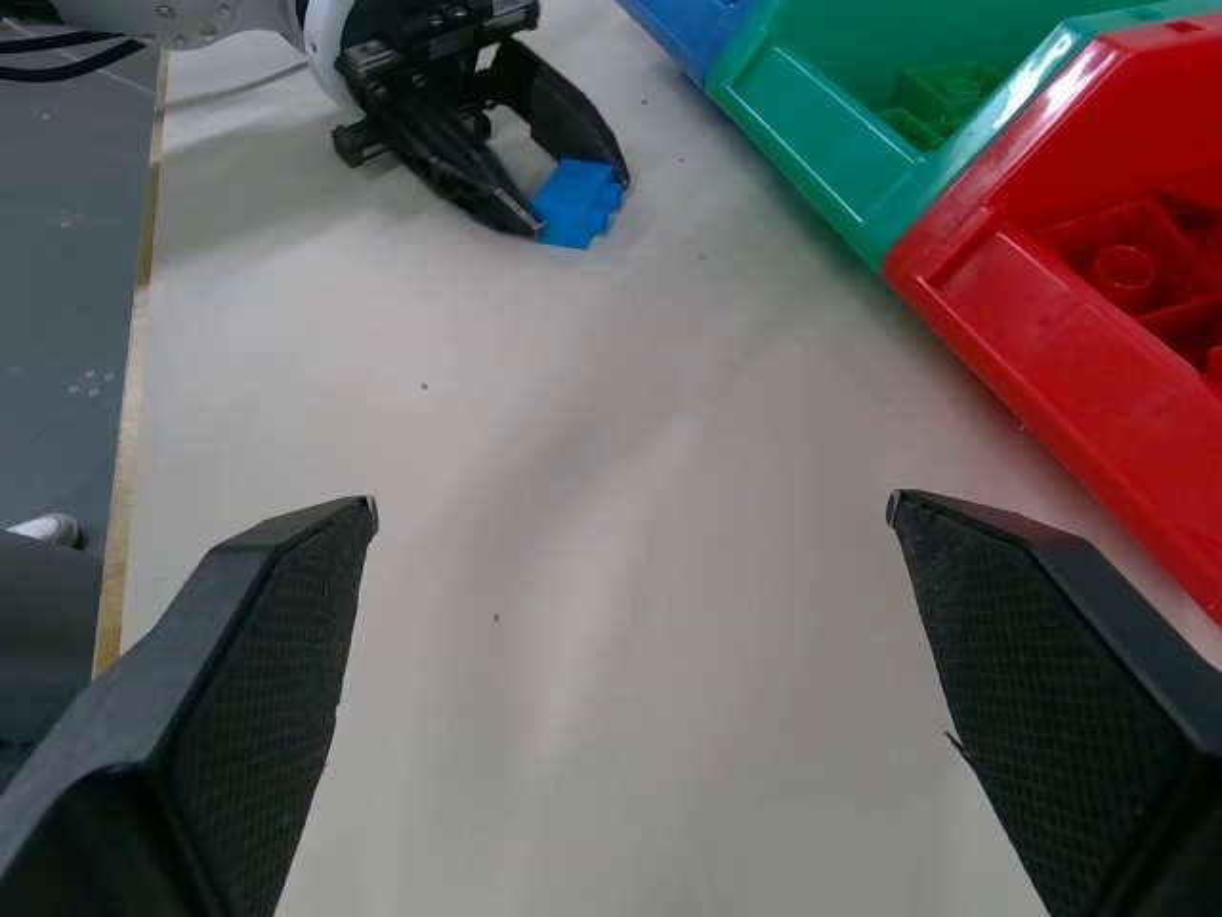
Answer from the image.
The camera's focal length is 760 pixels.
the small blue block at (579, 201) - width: 0.029 m.
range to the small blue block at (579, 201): 0.252 m.
